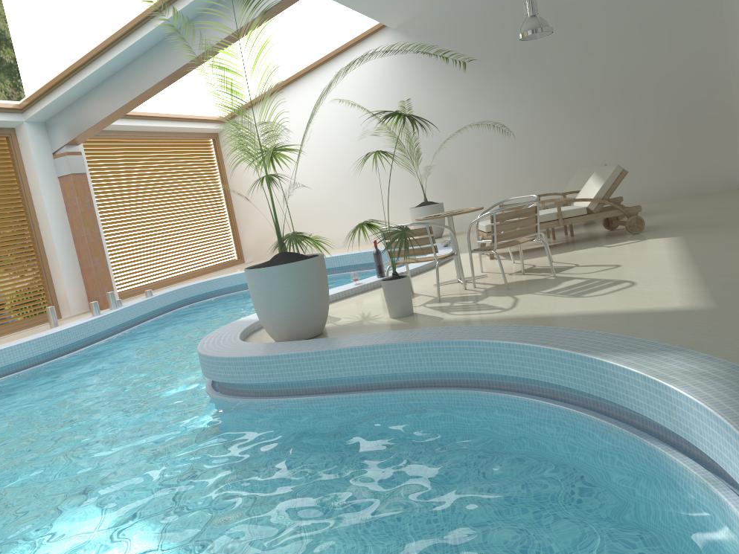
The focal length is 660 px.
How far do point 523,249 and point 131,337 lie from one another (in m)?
5.31

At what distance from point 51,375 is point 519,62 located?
9527 mm

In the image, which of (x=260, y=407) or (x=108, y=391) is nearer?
(x=260, y=407)

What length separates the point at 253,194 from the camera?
14.9 m

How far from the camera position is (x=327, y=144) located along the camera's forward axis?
14037mm

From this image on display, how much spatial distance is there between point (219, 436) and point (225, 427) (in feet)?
0.47

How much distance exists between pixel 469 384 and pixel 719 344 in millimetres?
1471

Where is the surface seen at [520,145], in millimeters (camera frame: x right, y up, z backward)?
(2879, 2510, -12565)

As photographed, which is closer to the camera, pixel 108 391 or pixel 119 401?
pixel 119 401

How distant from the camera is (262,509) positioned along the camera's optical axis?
3012mm

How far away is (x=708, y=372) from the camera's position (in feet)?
8.98

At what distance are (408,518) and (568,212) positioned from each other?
238 inches

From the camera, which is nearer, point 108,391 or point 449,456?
point 449,456

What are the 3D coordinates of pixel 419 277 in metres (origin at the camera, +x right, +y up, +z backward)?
(0.58, 0.00, -7.72)

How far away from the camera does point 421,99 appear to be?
13110mm

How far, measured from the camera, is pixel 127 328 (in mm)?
9799

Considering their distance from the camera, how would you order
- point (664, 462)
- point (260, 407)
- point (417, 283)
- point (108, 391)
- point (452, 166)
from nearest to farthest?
point (664, 462) < point (260, 407) < point (108, 391) < point (417, 283) < point (452, 166)

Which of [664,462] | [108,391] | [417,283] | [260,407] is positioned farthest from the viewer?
[417,283]

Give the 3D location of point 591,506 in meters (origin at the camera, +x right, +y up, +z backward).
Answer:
(0.85, -0.88, -2.51)

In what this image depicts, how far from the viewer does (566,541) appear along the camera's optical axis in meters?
2.31

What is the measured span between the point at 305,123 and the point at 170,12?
219 inches

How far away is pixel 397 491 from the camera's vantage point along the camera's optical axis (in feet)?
9.65

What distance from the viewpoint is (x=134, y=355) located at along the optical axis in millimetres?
7535
